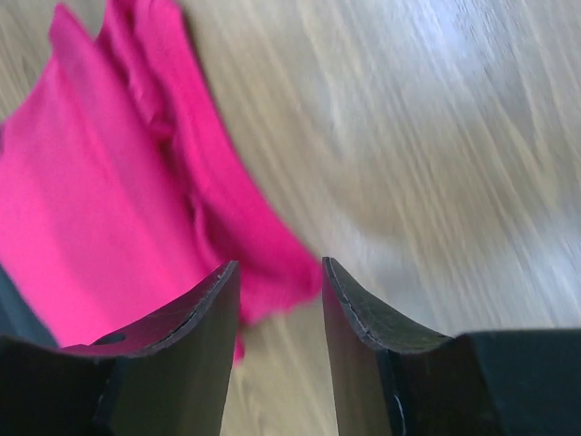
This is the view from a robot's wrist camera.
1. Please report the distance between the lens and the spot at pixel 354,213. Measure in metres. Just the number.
0.192
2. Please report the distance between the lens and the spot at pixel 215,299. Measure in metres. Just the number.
0.102
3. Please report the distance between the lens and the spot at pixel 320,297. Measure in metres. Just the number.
0.214
